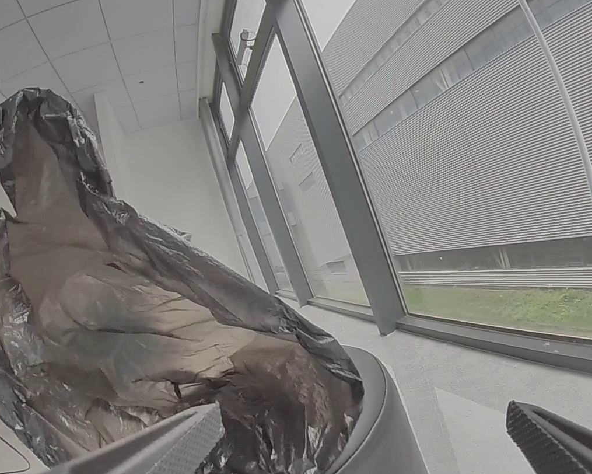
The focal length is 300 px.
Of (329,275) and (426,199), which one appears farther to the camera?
(329,275)

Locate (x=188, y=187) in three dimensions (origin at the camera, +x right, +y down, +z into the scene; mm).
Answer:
(-1565, -722, 4373)

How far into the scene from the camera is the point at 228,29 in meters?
2.705

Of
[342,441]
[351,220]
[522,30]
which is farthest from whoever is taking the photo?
[351,220]

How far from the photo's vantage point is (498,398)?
0.653 meters

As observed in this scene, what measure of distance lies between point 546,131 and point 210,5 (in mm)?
2989

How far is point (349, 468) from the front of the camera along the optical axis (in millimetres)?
184

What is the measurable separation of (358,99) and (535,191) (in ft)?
2.867

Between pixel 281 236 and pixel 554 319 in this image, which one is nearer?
pixel 554 319

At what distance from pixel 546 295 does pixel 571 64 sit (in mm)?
656

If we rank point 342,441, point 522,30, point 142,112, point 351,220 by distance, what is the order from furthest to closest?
point 142,112, point 351,220, point 522,30, point 342,441

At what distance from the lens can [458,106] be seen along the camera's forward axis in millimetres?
814

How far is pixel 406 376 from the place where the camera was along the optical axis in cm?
100.4

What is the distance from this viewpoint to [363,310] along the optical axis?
188.1 cm

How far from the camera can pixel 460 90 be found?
30.90 inches

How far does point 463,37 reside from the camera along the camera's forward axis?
70.3cm

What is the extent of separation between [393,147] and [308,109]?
18.65 inches

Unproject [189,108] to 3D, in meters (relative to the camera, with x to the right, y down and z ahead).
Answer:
(-1.561, -1.816, 4.160)

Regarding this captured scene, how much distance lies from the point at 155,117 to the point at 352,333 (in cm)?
397.7

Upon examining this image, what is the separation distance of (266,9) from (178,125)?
3.214 m

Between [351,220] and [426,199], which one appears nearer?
[426,199]

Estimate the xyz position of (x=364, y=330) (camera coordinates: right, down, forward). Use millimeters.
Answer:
(387, 544, 1668)

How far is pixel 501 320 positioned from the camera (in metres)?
0.899
